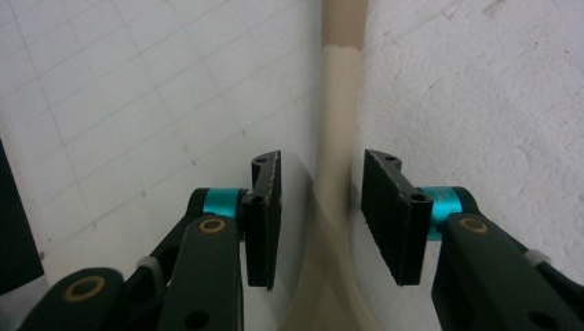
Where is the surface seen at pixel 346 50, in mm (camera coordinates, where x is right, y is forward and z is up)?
(22, 120, 46)

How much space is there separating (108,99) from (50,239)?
0.208ft

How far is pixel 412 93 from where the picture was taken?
11.6 centimetres

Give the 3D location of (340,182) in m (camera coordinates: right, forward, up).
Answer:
(0.016, 0.095, -0.006)

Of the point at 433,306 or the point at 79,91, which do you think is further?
the point at 79,91

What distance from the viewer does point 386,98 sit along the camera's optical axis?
117mm

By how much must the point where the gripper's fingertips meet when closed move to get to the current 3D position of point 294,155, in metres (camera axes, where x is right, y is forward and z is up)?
(-0.008, 0.005, 0.010)

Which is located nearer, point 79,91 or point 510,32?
point 510,32

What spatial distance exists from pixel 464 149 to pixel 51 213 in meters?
0.168

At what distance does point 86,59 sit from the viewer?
0.140 metres

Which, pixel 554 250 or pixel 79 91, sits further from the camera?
pixel 79 91

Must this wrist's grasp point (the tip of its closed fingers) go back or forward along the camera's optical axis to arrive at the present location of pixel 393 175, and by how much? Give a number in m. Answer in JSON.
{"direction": "back", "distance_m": 0.036}

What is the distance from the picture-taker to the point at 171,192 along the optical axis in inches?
4.74

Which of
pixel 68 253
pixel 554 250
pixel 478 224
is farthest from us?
pixel 68 253

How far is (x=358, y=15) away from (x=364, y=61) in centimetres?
2.0

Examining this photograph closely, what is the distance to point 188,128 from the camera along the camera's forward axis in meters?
0.125

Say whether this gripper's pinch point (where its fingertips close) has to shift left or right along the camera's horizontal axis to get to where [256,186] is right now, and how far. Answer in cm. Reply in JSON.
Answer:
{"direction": "left", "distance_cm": 1.8}

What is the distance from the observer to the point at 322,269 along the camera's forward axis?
0.091m

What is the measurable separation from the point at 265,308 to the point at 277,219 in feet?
0.140

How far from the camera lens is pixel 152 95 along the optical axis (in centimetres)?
13.1

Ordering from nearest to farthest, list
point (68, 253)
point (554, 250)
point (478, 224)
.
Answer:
point (478, 224), point (554, 250), point (68, 253)

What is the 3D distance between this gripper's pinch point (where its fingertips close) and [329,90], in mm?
36

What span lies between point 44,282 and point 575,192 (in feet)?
0.657

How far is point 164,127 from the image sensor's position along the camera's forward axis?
0.416 feet

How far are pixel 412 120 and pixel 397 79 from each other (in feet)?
0.059

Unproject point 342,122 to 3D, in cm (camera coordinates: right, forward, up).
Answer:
(1.8, 10.5, 1.5)

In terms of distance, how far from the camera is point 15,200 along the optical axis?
0.129 metres
